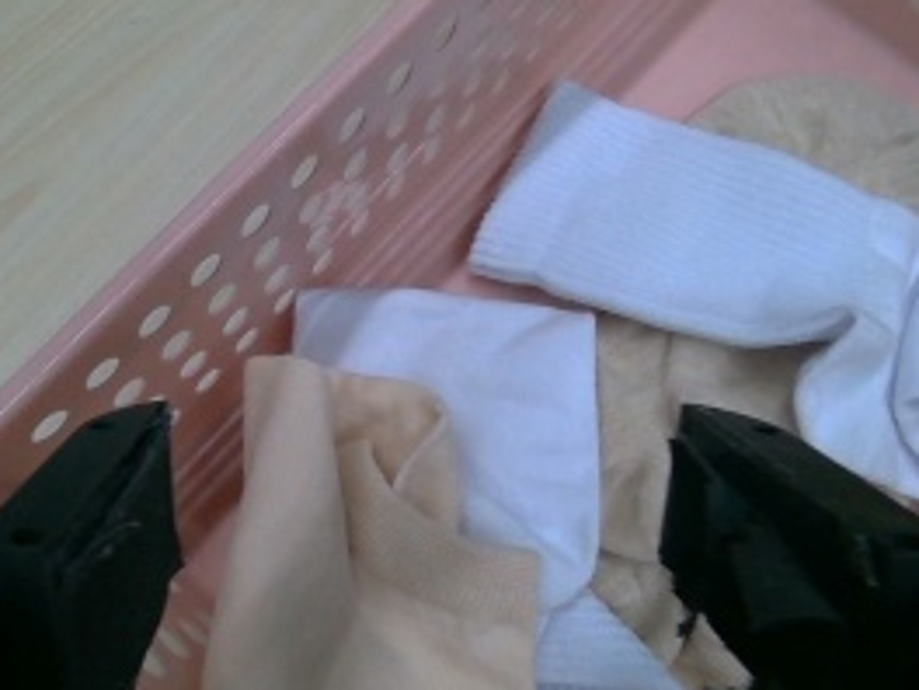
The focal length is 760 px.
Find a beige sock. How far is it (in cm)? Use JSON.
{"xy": [367, 684], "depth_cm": 16.6}
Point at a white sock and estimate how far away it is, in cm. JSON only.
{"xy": [670, 224], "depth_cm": 21.4}
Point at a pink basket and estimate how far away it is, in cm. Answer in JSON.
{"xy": [346, 203], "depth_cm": 19.5}
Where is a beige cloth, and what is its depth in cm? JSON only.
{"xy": [830, 120], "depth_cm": 23.0}
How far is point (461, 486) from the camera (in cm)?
17.9
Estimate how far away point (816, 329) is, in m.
0.184
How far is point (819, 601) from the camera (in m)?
0.073
